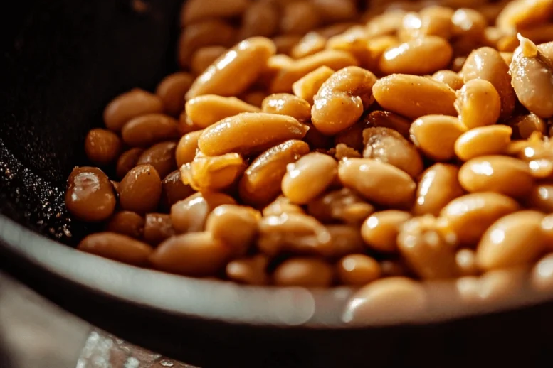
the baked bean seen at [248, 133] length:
16 millimeters
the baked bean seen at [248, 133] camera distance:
160 millimeters
